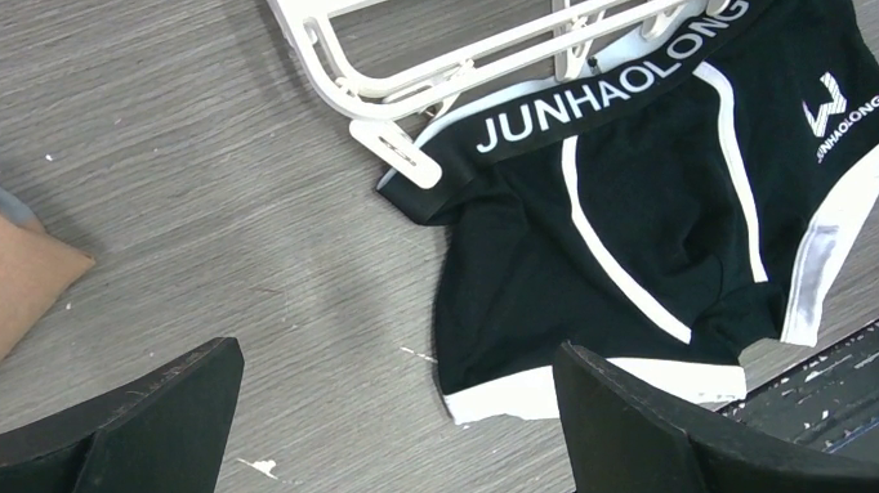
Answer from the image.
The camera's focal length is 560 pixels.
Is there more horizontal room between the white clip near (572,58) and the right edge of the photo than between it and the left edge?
no
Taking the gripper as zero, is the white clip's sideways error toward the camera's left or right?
right
